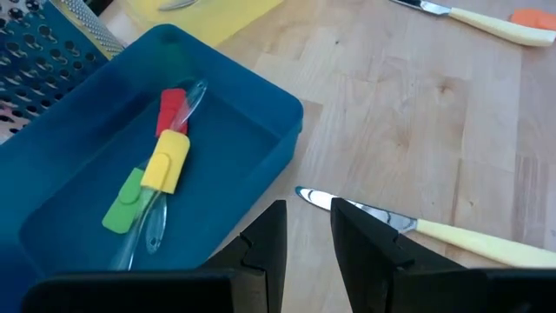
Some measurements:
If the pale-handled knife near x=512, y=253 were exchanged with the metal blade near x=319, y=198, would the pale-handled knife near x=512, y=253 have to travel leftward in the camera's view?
yes
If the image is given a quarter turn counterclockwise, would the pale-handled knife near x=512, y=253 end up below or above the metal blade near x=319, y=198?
above
